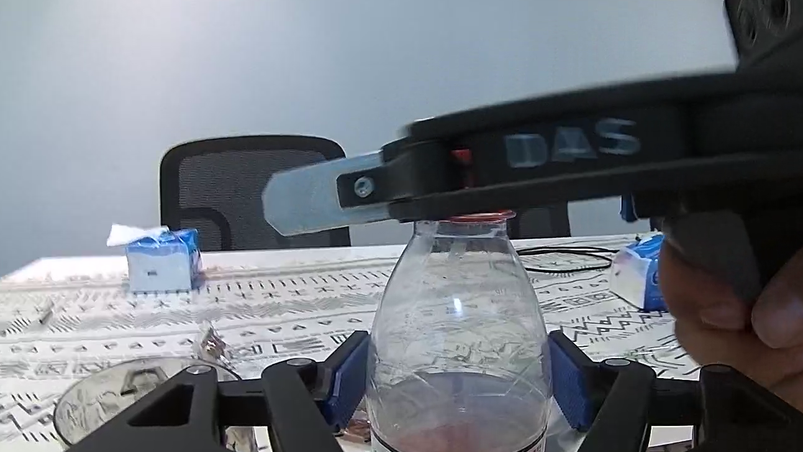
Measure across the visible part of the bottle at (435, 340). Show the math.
Actual size ≈ 4.8 cm
Opposite edges: (370, 342), (546, 337)
Size in pixels = √((546 − 370)² + (342 − 337)²) = 176 px
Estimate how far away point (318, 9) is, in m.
1.541
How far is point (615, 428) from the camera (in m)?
0.074
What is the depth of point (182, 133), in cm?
140.7
